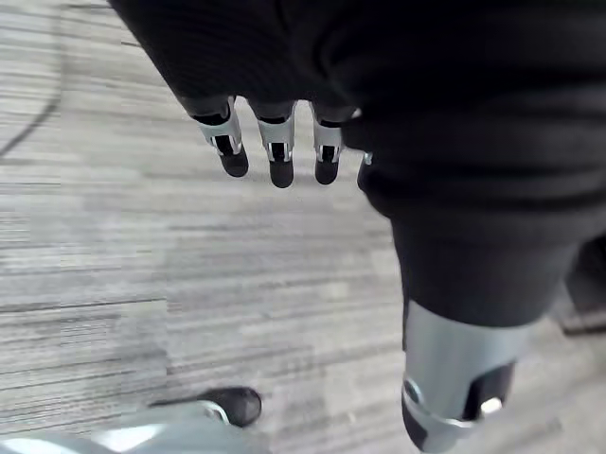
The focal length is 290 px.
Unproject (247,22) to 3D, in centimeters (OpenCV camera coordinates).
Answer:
(-1.4, -4.7, 6.3)

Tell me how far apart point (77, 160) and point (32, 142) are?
80 mm

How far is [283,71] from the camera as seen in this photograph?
7.9 centimetres

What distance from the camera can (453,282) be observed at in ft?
0.203

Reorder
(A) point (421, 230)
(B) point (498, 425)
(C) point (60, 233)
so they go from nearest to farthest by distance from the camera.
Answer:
(A) point (421, 230) < (C) point (60, 233) < (B) point (498, 425)

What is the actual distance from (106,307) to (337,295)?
43.8 cm

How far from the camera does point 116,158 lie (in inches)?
22.74

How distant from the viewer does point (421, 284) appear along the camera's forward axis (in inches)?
2.64

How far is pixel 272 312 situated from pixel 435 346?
538 millimetres

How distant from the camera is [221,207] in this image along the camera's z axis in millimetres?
626

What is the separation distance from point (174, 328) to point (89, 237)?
0.733ft

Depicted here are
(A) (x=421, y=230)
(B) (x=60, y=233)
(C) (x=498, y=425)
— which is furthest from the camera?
(C) (x=498, y=425)

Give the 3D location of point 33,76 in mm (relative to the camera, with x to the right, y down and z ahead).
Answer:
(-559, -325, 569)

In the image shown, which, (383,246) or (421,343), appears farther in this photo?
(383,246)

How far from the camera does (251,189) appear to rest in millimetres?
669

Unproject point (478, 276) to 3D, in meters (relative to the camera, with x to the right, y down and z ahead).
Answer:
(0.034, 0.008, 0.059)

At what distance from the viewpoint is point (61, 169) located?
0.534 meters

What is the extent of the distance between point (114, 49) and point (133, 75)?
7.9cm

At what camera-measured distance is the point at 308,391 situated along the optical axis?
547mm

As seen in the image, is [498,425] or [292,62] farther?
[498,425]

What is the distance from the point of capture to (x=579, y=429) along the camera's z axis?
2.435 feet

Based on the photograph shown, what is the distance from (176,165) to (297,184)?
0.278 metres
